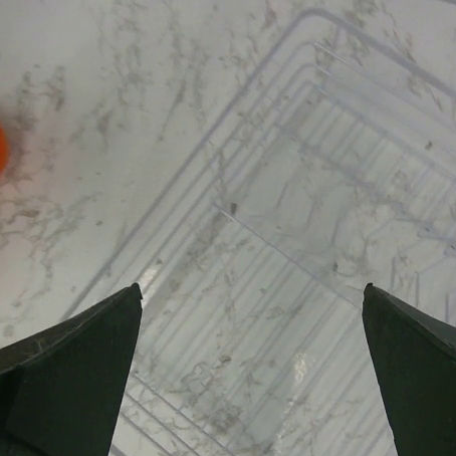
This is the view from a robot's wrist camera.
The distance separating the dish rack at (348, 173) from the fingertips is 320 mm.
